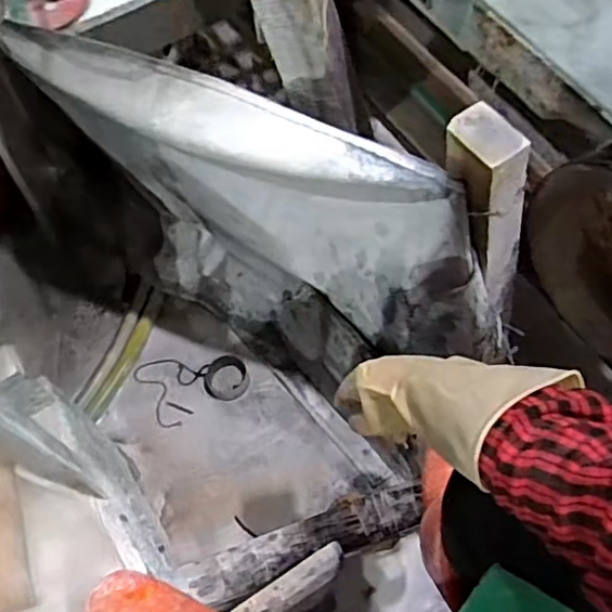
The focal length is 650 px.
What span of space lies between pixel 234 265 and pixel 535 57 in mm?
795

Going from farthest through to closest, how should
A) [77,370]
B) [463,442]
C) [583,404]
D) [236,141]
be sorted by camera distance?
[77,370] → [236,141] → [463,442] → [583,404]

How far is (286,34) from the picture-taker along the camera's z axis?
0.912 metres

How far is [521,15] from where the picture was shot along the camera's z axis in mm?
705

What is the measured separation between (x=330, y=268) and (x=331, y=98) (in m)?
0.260

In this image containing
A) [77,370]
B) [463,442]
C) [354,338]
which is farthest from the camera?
[77,370]

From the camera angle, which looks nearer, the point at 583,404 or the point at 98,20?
the point at 583,404

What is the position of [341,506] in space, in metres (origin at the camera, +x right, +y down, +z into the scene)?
(0.051, 0.284, 0.894)

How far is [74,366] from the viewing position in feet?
4.594

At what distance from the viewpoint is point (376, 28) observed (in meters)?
1.210

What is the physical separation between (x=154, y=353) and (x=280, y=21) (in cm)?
74.3

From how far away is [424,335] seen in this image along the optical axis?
96.0cm

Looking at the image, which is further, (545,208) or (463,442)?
(545,208)

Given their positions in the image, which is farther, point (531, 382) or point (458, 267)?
point (458, 267)

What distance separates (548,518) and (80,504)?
2.067 ft

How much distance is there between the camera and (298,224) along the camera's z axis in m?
0.998

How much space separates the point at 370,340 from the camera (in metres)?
1.145

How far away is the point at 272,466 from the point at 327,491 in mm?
119

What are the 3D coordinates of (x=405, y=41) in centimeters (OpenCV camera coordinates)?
(17.2, -44.6, 116.0)

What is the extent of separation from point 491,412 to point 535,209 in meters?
0.473

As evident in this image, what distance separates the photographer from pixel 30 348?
1.366 metres

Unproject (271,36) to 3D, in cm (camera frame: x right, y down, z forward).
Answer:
(-4.5, -35.9, 92.3)

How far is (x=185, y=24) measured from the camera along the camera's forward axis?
1065 millimetres
